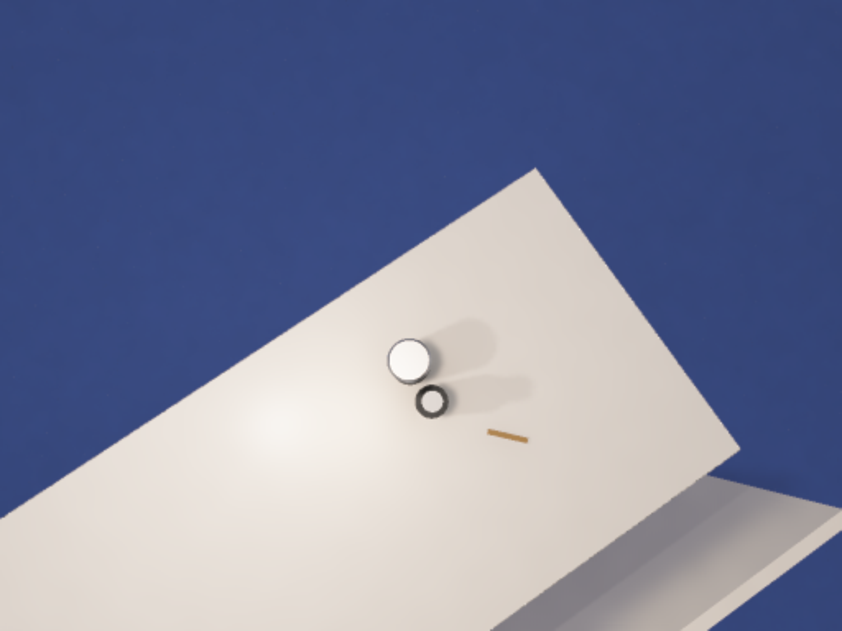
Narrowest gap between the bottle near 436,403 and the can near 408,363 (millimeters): 11
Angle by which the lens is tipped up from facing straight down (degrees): 8
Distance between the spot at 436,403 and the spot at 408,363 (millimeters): 74
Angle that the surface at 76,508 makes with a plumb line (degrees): 90
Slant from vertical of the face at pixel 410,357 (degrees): 90
